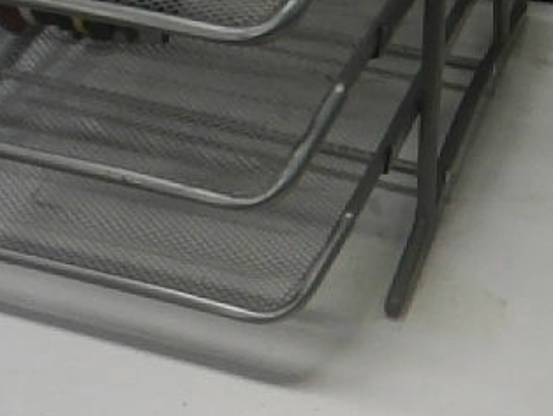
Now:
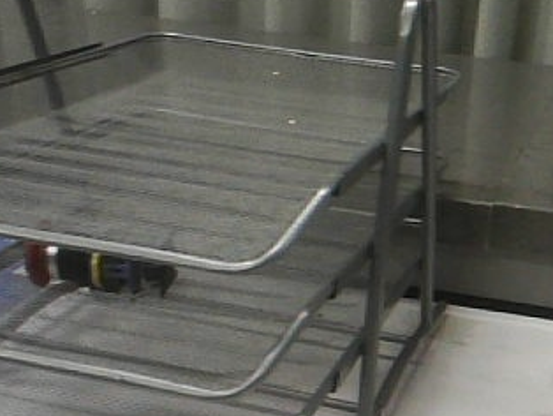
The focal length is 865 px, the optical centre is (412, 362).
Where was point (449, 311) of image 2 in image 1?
[531, 11]
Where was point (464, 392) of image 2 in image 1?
[547, 134]
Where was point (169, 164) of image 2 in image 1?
out of view
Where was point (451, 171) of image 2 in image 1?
out of view
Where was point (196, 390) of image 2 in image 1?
[215, 197]
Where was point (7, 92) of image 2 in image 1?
out of view
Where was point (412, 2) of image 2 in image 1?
out of view
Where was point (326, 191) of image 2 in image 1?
out of view
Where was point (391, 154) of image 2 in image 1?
out of view
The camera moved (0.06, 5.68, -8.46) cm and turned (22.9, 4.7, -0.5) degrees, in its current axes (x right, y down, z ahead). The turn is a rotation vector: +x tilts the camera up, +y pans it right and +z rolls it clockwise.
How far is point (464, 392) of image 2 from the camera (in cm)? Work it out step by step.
In image 1: (547, 134)
Lens distortion: small
Without the rotation = (547, 134) rotated by (-22.9, -4.7, 0.5) degrees = (472, 487)
Disparity in y = 487 − 392 = 95 px
Pixels from centre = 487 − 362 = 125 px
Depth = (focal length × move down − pixels from centre × move ahead) / disparity = (865 × 5.68 − 125 × (-8.46)) / 95 = (4913.2 − (-1057.5)) / 95 = 5970.7 / 95 = 62.8 cm
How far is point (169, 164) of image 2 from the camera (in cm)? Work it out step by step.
In image 1: out of view, so can't triangulate
Depth ≈ 52.2 cm
